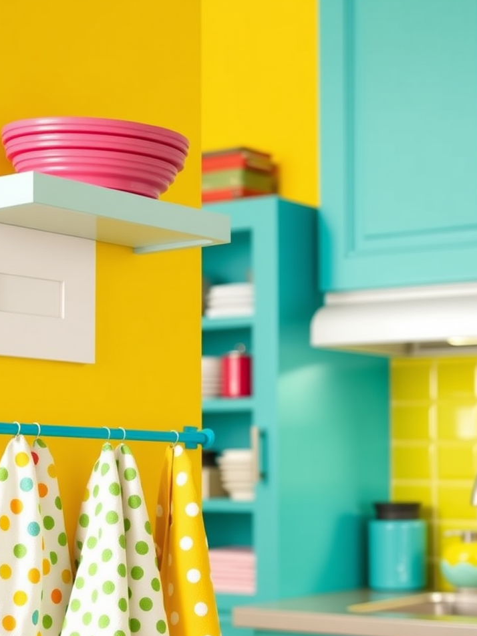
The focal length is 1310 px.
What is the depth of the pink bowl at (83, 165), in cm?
141.5
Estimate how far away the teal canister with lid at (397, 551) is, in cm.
344.7
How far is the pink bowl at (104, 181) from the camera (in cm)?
143.1
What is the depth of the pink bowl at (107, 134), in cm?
139.4
